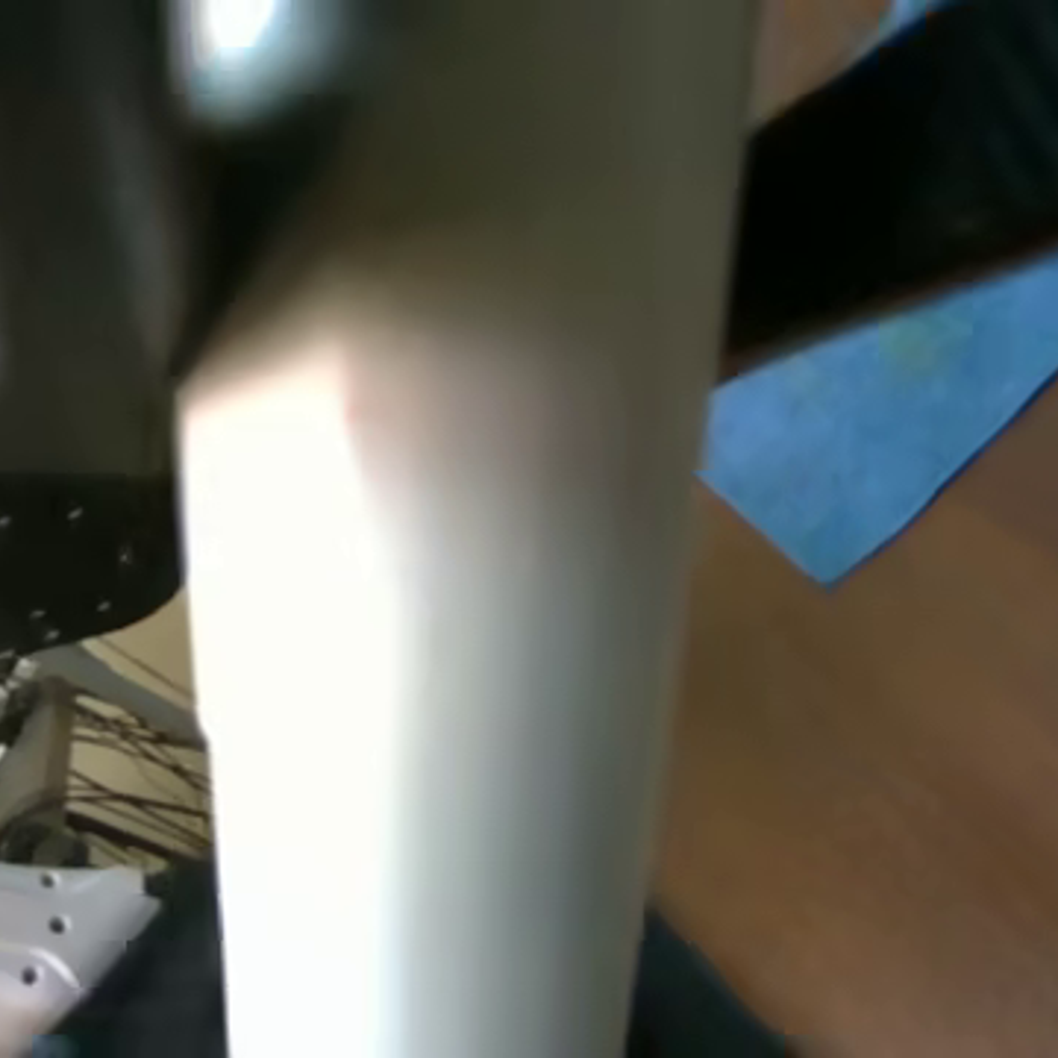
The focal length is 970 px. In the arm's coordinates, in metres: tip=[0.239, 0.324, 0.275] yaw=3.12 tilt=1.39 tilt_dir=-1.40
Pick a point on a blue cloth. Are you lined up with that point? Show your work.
Blue cloth: at (850, 427)
Where the gripper would land if lowered straight down: right of the image
Gap right in the image ≈ 0.010 m (measured in the arm's xy plane; from this camera angle, the point appears left of the landing spot)
Gap up in the image ≈ 0.320 m
Image right, in the arm's axes = (cos(yaw), sin(yaw)) = (cos(3.12), sin(3.12)) = (-1.000, 0.022)
Image up, in the arm's axes = (-sin(yaw), cos(yaw)) = (-0.022, -1.000)
Move = gap right × image right + gap up × image up = 0.010 × (-1.000, 0.022) + 0.320 × (-0.022, -1.000) = (-0.017, -0.320) m
Goal = tip + move = (0.239, 0.324) + (-0.017, -0.320) = (0.222, 0.004) m
Distance to move = √((-0.017)² + (-0.320)²) = 0.320 m
Lined up (within 0.02 m)? 0.320 ≥ 0.02, so no
